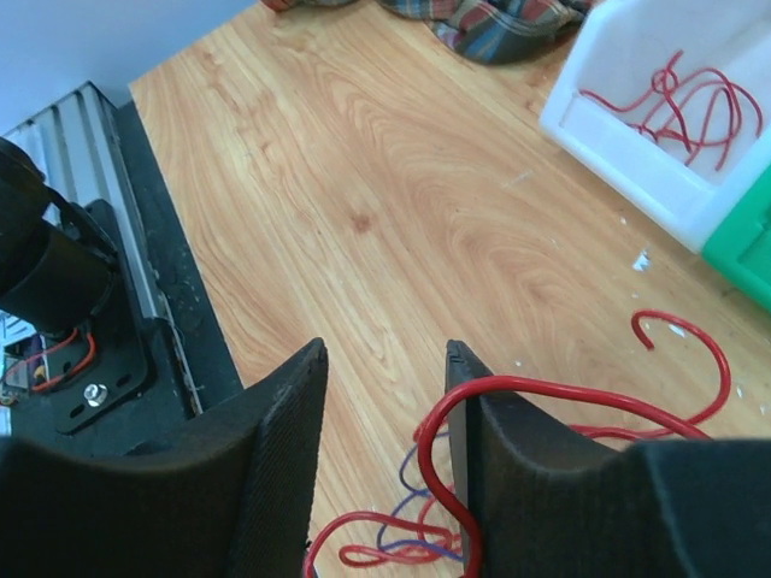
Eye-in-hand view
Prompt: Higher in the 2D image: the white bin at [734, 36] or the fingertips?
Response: The white bin at [734, 36].

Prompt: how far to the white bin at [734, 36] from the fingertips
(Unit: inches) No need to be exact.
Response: 13 inches.

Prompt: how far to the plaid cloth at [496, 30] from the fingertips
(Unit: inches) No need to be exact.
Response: 12 inches.

